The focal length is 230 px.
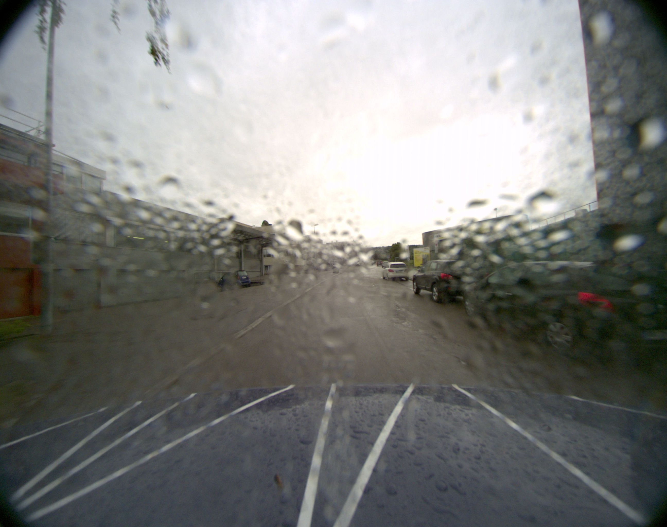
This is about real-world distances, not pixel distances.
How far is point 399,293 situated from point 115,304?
62.6 ft

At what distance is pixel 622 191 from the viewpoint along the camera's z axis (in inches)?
356

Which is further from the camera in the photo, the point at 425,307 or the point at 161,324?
the point at 425,307

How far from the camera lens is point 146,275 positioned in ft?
61.1

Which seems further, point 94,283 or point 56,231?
point 94,283

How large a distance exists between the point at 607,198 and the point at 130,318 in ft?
60.3

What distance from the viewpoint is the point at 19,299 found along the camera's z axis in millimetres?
11898

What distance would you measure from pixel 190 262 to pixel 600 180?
91.6 ft

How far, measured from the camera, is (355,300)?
33.1 ft

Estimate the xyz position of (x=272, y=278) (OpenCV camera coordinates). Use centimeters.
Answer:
(-756, 146, 2845)

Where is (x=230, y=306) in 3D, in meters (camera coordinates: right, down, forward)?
(-4.22, 1.64, 9.43)

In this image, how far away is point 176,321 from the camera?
7189 mm

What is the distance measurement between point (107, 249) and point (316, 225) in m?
27.0

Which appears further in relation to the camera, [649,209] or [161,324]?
[649,209]

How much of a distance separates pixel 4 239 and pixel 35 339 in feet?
37.8

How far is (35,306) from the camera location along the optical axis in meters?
12.3

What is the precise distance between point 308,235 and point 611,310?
60064 millimetres

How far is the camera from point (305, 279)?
77.8 feet

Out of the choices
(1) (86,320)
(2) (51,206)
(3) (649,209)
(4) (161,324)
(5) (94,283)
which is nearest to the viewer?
(4) (161,324)

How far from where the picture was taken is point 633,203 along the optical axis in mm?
8755

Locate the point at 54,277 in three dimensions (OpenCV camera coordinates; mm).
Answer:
(-16330, 638, 13629)

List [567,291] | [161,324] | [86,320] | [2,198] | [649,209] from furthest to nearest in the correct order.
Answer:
1. [2,198]
2. [649,209]
3. [86,320]
4. [161,324]
5. [567,291]

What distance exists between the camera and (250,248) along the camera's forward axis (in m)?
31.5
